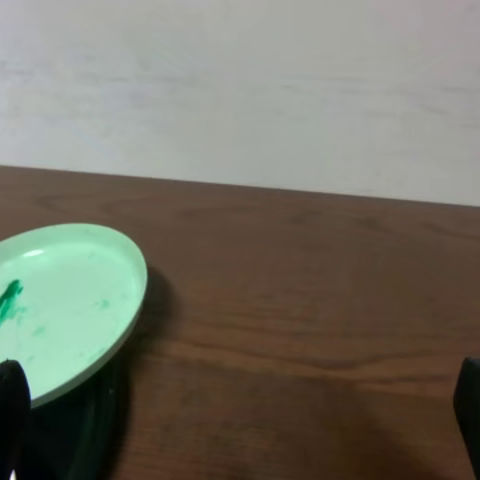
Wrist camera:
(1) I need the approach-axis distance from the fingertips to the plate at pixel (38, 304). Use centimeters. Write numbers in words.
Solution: Twenty-two centimetres.
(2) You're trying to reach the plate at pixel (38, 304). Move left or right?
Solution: Left.
